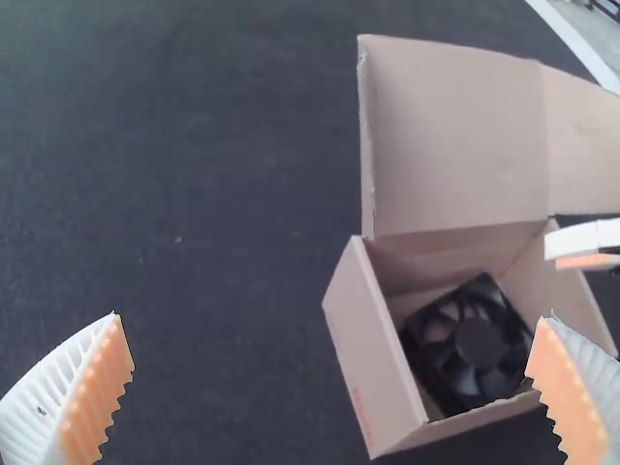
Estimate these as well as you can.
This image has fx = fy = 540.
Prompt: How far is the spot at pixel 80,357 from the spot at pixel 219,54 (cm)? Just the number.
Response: 50.7

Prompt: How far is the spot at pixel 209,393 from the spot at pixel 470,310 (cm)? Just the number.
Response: 19.5

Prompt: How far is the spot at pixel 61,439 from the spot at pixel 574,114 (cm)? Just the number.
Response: 39.1

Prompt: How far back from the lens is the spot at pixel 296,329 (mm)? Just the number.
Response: 384

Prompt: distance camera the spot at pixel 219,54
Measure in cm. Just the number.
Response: 55.0

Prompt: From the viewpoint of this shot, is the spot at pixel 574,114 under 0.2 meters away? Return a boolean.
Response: False

